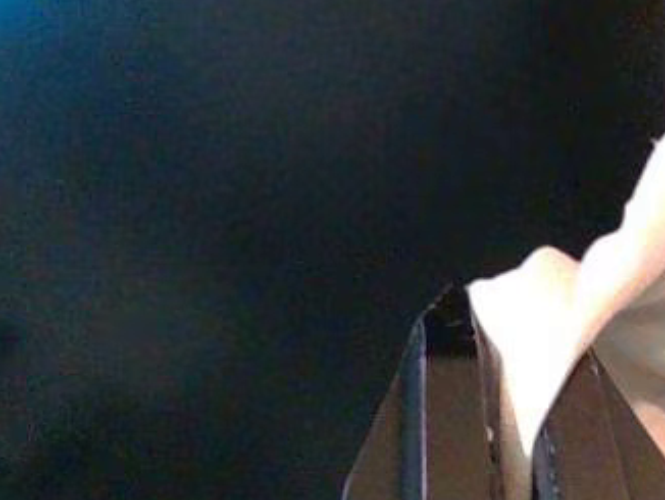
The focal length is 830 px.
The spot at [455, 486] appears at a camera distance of 7.2cm.
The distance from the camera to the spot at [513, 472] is 7.5cm.
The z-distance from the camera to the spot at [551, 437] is 7.6cm.
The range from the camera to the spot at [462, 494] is 7.2cm.
